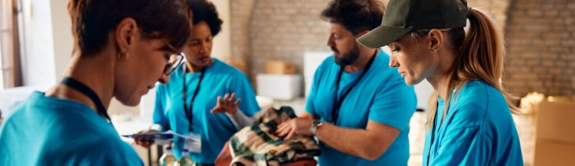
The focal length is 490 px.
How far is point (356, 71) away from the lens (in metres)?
1.88

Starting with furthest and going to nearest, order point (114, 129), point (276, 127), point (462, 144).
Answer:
point (276, 127)
point (462, 144)
point (114, 129)

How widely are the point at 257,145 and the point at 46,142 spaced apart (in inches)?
38.7

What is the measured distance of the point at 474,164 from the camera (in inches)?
42.2

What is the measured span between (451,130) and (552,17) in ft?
21.3

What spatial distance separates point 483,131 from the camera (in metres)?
1.07

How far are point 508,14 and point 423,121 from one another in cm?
225

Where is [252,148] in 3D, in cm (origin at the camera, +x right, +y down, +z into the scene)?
(-12, 23, 169)

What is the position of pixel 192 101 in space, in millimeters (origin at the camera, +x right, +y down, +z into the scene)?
(-397, 75, 2039)

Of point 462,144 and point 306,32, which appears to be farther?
point 306,32

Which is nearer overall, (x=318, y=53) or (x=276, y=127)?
(x=276, y=127)

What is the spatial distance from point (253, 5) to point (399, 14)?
22.9 feet

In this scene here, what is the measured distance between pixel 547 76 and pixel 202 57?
20.3 ft

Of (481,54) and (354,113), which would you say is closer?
(481,54)

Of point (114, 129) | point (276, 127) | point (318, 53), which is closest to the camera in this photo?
point (114, 129)

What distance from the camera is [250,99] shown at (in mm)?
2072

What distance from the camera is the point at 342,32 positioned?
1830mm

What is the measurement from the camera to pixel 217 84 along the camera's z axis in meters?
2.06

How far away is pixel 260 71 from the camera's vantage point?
8.27m

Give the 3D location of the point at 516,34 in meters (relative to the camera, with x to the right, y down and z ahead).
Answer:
(3.22, -0.68, 6.87)

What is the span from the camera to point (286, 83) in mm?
7500

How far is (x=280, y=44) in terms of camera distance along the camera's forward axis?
808 centimetres

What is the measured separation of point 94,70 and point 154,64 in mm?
105
